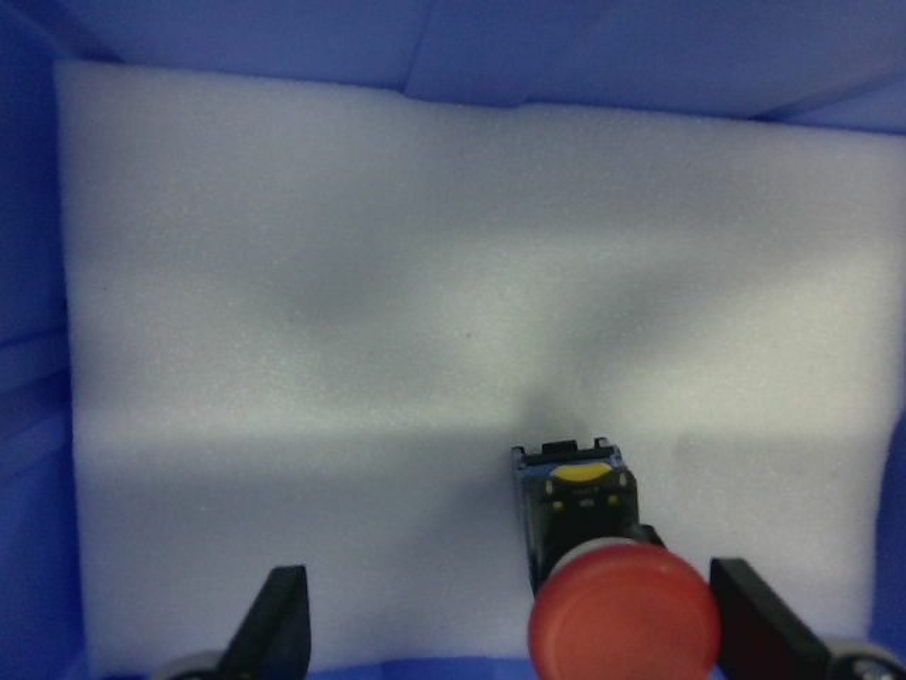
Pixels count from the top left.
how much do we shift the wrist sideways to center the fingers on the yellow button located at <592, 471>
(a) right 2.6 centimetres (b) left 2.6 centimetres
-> a
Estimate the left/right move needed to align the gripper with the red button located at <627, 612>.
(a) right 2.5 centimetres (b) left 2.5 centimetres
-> a
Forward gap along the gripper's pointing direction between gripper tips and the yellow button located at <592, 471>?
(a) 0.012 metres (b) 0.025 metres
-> b
